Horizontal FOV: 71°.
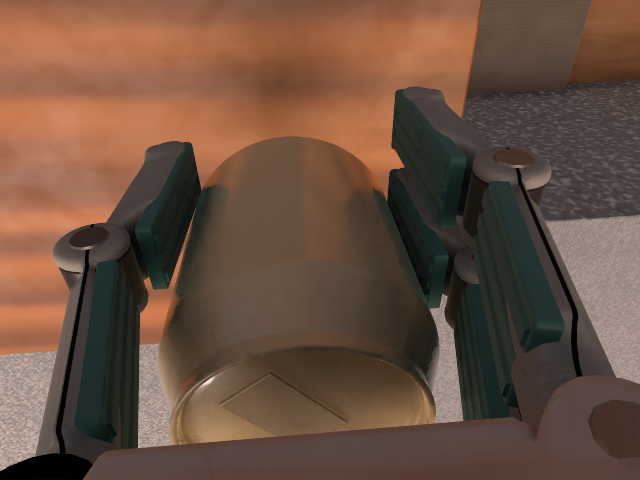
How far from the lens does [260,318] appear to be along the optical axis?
0.081m

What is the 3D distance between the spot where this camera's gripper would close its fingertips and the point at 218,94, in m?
0.129

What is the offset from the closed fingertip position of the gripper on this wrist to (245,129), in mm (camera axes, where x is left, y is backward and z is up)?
(34, -116, 46)

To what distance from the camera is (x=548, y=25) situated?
62.5cm

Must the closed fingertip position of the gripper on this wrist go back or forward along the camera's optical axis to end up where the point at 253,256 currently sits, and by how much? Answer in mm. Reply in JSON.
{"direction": "back", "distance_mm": 40}

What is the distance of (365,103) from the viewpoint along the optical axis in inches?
9.52

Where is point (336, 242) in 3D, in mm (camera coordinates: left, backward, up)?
(-3, -93, -1)

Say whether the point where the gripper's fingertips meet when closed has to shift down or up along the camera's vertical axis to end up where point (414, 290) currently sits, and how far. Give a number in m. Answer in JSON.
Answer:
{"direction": "down", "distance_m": 0.026}

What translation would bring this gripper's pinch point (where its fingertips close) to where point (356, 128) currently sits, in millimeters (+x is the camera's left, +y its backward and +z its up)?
(-27, -120, 47)

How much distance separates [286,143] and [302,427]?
0.078m

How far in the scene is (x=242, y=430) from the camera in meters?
0.095

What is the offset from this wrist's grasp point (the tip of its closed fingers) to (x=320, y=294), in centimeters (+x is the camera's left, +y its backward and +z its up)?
(-0.7, 4.6, -2.5)

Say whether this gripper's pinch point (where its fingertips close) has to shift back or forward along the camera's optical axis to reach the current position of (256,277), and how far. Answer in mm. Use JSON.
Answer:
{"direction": "back", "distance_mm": 44}

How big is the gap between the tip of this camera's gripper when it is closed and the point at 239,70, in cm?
12.5

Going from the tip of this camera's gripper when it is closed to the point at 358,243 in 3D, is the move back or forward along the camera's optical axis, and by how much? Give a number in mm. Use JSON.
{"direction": "back", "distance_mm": 34}

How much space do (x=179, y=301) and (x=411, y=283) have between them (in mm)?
50

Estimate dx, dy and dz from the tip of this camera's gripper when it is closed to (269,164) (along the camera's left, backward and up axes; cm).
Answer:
(0.7, 0.8, 0.5)

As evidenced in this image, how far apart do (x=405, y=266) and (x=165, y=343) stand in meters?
0.055

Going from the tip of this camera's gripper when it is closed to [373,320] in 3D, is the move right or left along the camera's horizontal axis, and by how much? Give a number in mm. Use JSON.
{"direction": "right", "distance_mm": 17}

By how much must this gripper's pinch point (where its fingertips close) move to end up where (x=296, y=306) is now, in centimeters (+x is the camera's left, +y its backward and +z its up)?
(-0.3, 4.8, -2.7)
